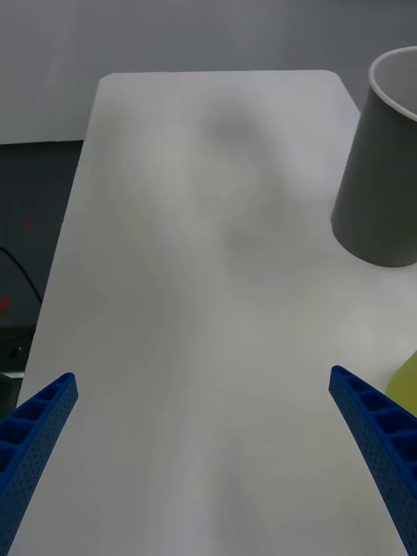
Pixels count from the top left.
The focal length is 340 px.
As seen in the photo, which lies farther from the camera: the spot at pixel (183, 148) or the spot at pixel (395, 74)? spot at pixel (183, 148)
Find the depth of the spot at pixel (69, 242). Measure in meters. 0.53
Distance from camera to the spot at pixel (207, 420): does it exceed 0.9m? Nope
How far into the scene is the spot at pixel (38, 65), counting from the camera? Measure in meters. 1.58
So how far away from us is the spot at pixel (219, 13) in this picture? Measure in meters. 1.48
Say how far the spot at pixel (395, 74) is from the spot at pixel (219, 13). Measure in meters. 1.40
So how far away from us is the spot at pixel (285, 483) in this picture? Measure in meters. 0.35
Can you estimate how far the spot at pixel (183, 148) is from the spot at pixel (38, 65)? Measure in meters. 1.37
